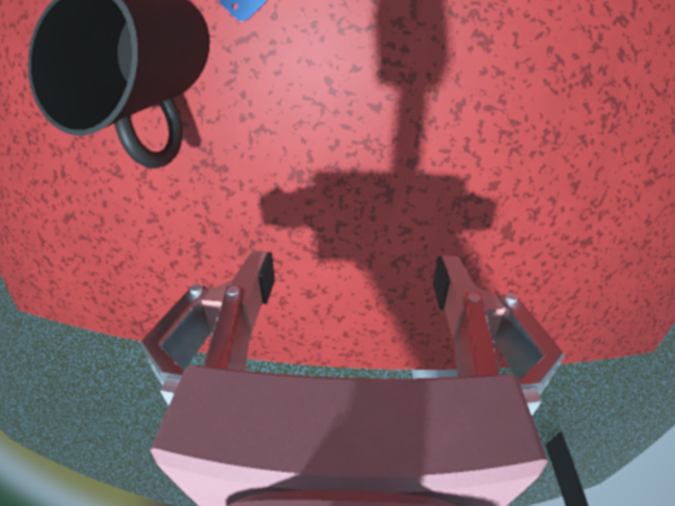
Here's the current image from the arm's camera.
distance from camera to the mug at pixel (100, 60)? ~6.6 inches
How much distance separates the camera from the point at (214, 127)? ~8.8 inches
Please tell me the depth of the point at (565, 20) as seen from the camera. ~6.6 inches
Identify whichever of the point at (40, 67) and the point at (17, 282) lies farther from the camera. The point at (17, 282)
Which is closer to the camera if you compare the point at (349, 300) and the point at (461, 141)? The point at (461, 141)
How far is the mug at pixel (100, 60) located from the point at (17, 282)? ~13.5 inches
Find the distance between the point at (45, 124) and the camera. ~8.4 inches
Not the pixel distance, the real one: how far is the point at (461, 141) from the point at (349, 300)? ~6.6 inches
